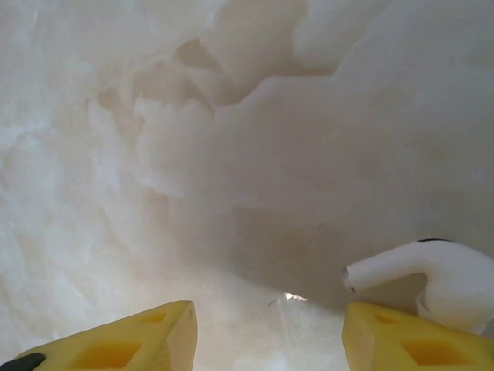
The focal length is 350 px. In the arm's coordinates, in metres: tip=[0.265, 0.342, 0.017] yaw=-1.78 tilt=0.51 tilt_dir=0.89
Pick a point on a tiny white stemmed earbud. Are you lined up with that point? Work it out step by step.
Tiny white stemmed earbud: pixel (446, 281)
Spot straight below the gripper: (284, 302)
Error right in the image ≈ 0.041 m
Error up in the image ≈ 0.019 m
Image right, in the arm's axes = (cos(yaw), sin(yaw)) = (cos(-1.78), sin(-1.78)) = (-0.208, -0.978)
Image up, in the arm's axes = (-sin(yaw), cos(yaw)) = (0.978, -0.208)
Move = error right · image right + error up · image up = 0.041 · (-0.208, -0.978) + 0.019 · (0.978, -0.208) = (0.010, -0.044) m
New position = tip + move = (0.265, 0.342) + (0.010, -0.044) = (0.275, 0.298) m
Length of the move = √(0.010² + (-0.044)²) = 0.045 m
Lined up (within 0.02 m)? 0.045 ≥ 0.02, so no
